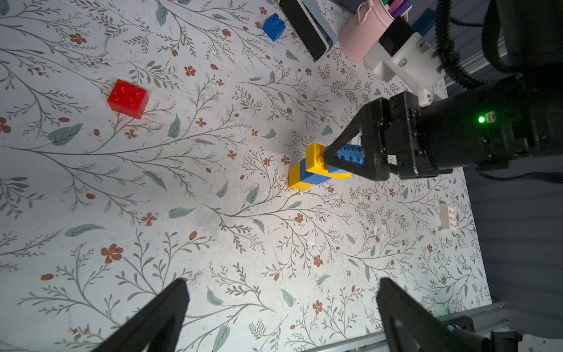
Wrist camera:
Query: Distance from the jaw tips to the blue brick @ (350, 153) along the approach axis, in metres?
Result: around 0.140 metres
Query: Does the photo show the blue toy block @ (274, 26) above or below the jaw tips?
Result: above
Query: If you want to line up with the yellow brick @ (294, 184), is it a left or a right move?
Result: right
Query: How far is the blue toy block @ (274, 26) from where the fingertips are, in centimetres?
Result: around 42.4 centimetres
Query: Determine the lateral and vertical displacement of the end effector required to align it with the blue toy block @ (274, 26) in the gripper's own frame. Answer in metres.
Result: 0.011 metres left and 0.158 metres up
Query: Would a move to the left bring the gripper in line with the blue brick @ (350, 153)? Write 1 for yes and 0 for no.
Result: 0
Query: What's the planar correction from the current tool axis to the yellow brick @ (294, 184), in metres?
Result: 0.022 metres right and 0.067 metres down
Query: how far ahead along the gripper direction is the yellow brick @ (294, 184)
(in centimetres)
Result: around 21.8 centimetres
